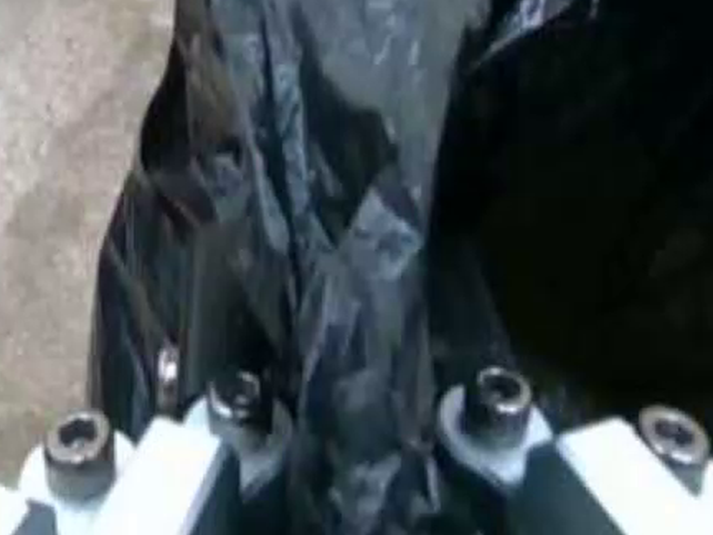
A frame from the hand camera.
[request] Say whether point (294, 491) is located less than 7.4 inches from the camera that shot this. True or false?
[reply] True.
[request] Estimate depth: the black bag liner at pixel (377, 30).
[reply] 4.4 inches.
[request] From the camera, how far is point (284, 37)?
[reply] 4.5 inches.
